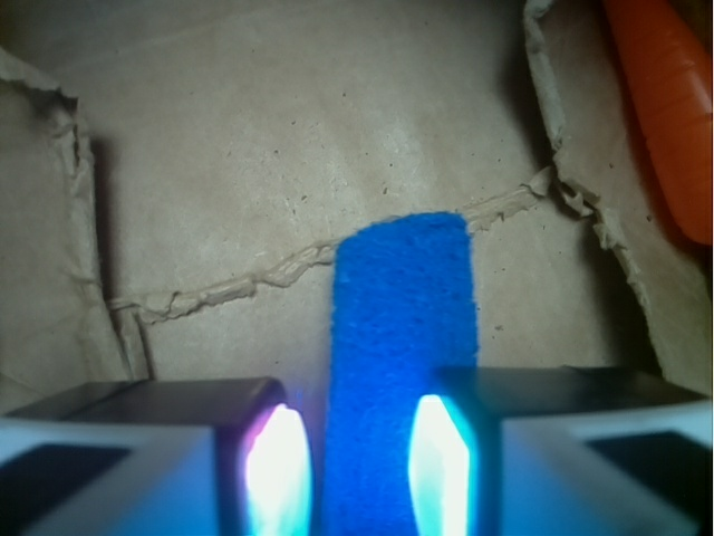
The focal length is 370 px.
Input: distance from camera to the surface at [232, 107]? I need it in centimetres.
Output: 8.1
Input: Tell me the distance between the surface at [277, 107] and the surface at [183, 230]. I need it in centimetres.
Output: 3.5
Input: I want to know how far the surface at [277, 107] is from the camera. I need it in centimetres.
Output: 8.3
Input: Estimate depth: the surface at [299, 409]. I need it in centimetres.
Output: 7.3
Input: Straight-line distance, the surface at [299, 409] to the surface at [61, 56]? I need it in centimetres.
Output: 9.4
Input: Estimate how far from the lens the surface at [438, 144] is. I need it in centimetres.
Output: 8.8
